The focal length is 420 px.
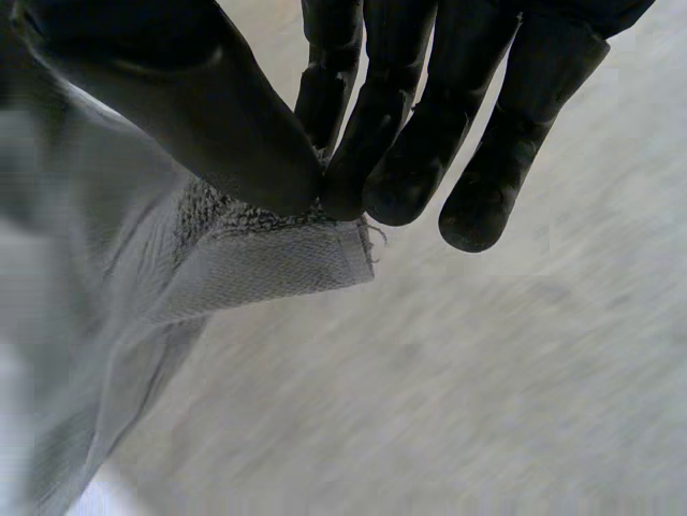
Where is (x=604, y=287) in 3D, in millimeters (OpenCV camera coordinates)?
(327, 41, 518)

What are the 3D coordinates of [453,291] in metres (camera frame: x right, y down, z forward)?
(0.149, 0.049, 0.556)

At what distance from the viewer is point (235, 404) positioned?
0.58 metres

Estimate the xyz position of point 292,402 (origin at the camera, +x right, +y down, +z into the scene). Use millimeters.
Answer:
(-63, 197, 562)

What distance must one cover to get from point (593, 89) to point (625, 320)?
1.038 feet

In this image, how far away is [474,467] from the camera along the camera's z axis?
500mm

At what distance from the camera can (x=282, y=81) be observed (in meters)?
0.69

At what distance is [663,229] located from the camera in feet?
1.71

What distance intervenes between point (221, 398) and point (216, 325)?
0.10 meters

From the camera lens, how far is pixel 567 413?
0.49 meters

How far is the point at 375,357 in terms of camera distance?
0.56 metres

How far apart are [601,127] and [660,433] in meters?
0.38

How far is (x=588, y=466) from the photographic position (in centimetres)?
47.6

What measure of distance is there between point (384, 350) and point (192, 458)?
0.982ft

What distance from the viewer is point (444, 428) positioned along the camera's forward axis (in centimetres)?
51.7

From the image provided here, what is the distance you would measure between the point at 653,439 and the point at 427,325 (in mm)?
276

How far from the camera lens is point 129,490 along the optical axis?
57.6 centimetres

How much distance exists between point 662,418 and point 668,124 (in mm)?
369
